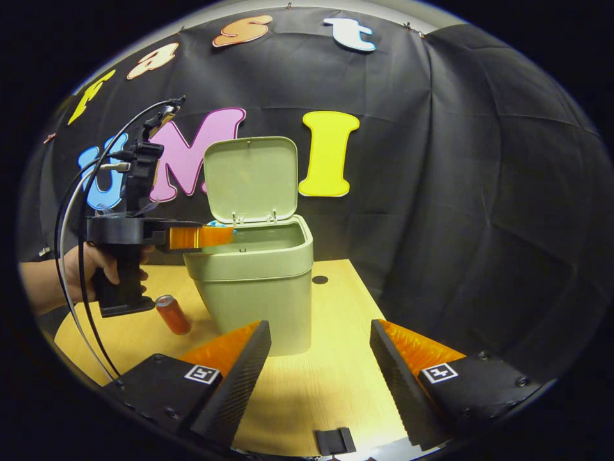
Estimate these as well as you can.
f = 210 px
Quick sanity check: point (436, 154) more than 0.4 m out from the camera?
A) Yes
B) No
A) Yes
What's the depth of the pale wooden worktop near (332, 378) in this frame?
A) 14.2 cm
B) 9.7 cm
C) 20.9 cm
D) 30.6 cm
D) 30.6 cm
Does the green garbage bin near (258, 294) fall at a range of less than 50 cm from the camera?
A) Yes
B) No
A) Yes
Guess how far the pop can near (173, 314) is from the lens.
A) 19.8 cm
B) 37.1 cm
B) 37.1 cm
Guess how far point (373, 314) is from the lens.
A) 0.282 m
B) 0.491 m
B) 0.491 m
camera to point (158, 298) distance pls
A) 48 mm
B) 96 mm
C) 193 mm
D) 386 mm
D) 386 mm
